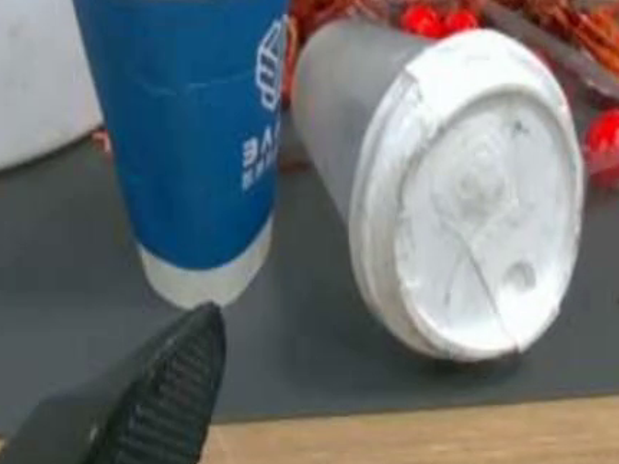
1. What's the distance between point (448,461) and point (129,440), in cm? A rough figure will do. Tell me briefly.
Around 14 cm, point to point.
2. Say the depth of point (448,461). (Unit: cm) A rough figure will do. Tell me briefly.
21 cm.
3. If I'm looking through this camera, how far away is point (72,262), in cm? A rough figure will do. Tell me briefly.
Depth: 31 cm.
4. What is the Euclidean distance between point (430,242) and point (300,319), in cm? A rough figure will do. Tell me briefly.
That's roughly 7 cm.
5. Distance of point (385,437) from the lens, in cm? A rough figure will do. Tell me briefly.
22 cm from the camera.
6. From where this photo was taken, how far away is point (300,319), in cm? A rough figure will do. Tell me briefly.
27 cm.
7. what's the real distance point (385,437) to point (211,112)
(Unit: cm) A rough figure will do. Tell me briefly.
It's about 10 cm.
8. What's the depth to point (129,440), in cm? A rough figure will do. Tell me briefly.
9 cm or so.
